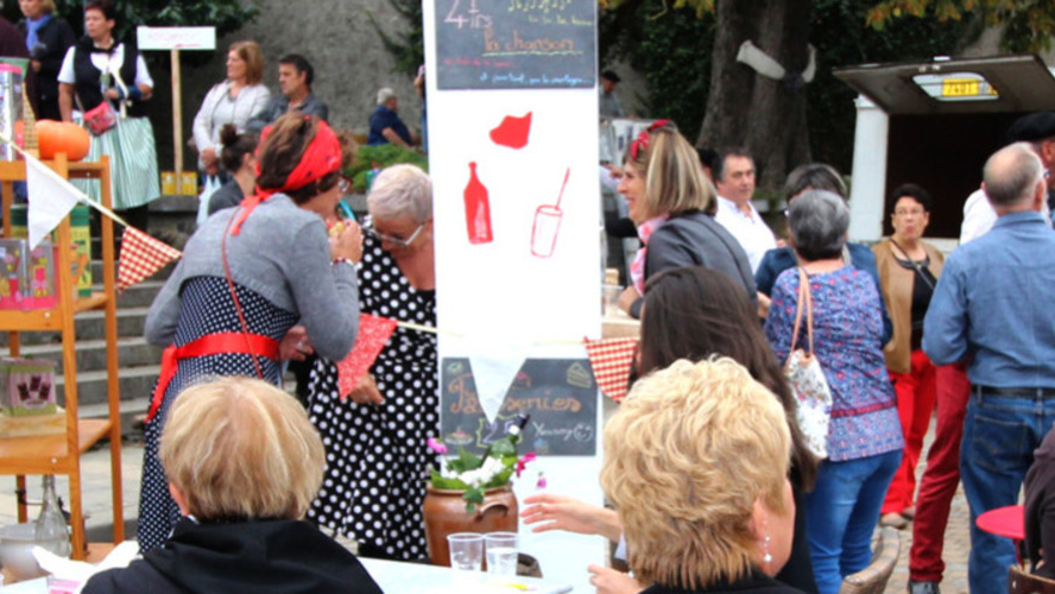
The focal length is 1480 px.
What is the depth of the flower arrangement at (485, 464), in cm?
371.9
